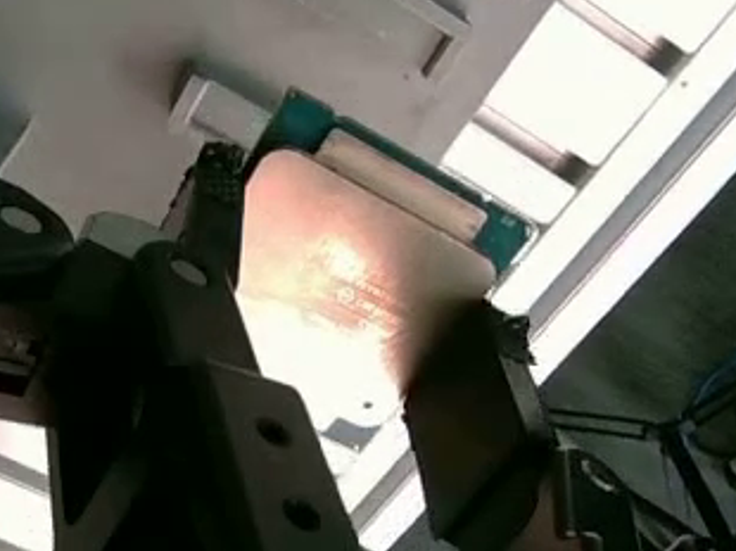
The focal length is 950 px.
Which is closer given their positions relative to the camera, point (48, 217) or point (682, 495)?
point (48, 217)

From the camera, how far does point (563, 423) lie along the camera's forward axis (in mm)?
1257

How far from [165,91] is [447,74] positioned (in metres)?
0.079

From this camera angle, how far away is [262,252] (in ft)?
0.457

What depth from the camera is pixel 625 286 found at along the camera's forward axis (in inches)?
12.34

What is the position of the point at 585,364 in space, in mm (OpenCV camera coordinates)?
(307, 129, 1374)

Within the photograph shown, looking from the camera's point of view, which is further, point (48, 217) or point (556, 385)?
point (556, 385)

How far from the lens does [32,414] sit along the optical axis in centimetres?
10.7

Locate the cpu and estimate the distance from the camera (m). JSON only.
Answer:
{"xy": [354, 290], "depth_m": 0.146}

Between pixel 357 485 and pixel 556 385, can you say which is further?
pixel 556 385

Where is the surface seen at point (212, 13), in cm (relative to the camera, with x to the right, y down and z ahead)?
(-4.2, -7.0, 25.6)

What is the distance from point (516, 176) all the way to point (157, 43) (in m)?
0.113

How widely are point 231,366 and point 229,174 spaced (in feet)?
0.161

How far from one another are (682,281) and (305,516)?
1302 millimetres

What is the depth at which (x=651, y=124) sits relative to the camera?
28.8cm

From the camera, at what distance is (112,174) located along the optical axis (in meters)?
0.276

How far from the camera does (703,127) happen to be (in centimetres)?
29.0

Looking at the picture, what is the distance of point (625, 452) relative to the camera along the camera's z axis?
1335mm
